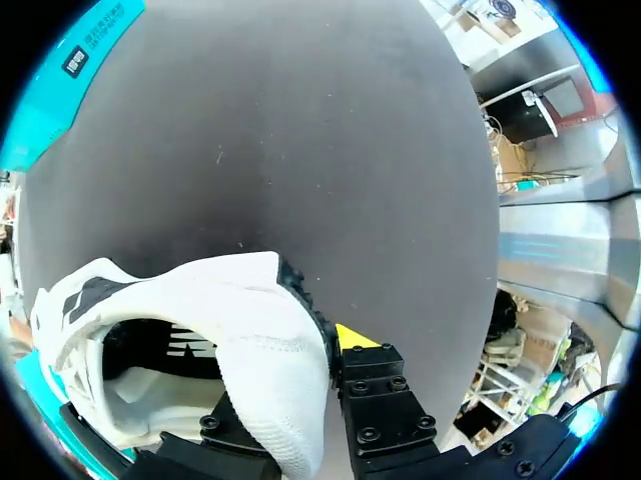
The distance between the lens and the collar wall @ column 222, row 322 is 6.8 cm.
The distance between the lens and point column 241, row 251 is 16.5 cm.
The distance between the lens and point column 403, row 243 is 19.0 cm.
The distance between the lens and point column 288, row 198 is 16.9 cm.
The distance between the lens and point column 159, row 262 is 15.2 cm.
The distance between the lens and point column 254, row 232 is 16.6 cm.
